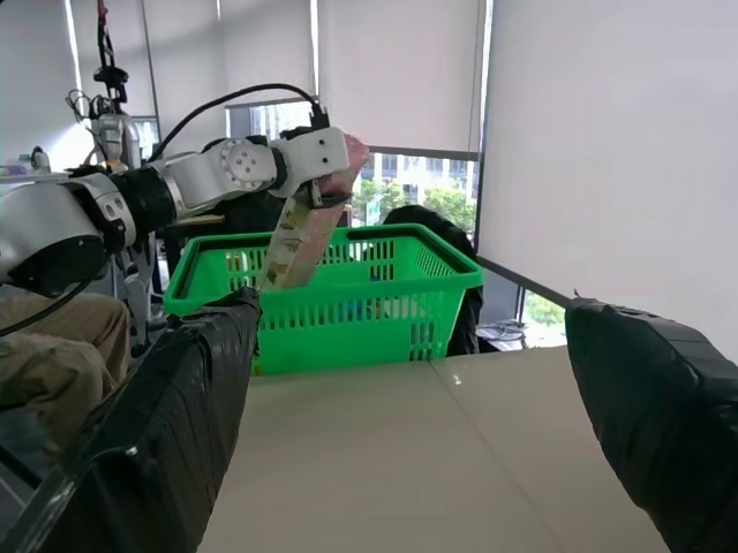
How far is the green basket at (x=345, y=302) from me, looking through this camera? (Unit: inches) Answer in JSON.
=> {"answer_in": 21.8}
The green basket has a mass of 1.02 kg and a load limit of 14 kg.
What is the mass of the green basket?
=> 1.02 kg
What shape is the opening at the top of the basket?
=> Roughly rectangular
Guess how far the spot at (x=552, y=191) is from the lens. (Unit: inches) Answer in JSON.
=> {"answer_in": 40.5}
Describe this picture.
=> A white and black robot arm holds a pinkish package over a green plastic basket at a pale table, with window blinds behind and two black-wrapped gripper fingers in the foreground.
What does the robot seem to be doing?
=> A robot arm seems to be moving a packaged item into or out of a basket.
